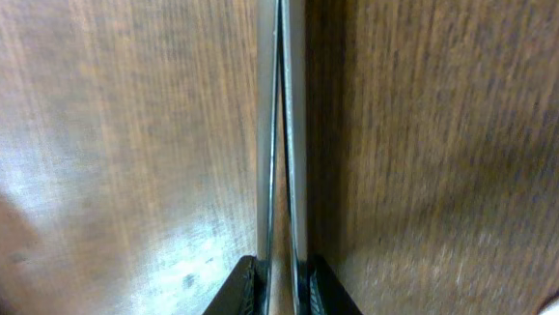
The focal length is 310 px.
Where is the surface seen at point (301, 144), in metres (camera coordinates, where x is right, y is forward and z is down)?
(0.006, 0.082, -0.003)

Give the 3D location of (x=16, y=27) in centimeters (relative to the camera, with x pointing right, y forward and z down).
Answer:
(-6.8, 8.2, -3.4)

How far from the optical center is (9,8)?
8.0 cm

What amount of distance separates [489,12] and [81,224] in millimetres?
131

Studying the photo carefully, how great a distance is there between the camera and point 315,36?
0.074 meters

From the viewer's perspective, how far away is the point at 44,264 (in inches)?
4.59

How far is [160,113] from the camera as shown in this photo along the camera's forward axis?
0.086 meters

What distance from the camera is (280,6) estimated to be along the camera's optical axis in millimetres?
71

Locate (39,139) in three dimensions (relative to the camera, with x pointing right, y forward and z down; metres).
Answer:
(-0.072, 0.095, -0.005)

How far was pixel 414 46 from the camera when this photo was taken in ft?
0.235

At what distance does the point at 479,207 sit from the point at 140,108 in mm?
97

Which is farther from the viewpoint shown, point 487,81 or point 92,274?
point 92,274

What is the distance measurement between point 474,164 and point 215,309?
0.072 meters

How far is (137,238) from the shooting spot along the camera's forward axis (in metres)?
0.106

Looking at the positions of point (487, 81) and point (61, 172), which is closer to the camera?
point (487, 81)

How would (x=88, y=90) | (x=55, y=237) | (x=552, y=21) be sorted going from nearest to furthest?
(x=552, y=21) → (x=88, y=90) → (x=55, y=237)

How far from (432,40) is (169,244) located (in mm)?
97

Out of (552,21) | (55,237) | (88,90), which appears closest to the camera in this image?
(552,21)

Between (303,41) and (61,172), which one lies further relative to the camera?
(61,172)

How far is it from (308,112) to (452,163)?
0.132 ft

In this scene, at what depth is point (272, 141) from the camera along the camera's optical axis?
0.085 metres

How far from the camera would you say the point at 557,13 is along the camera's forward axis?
0.214ft
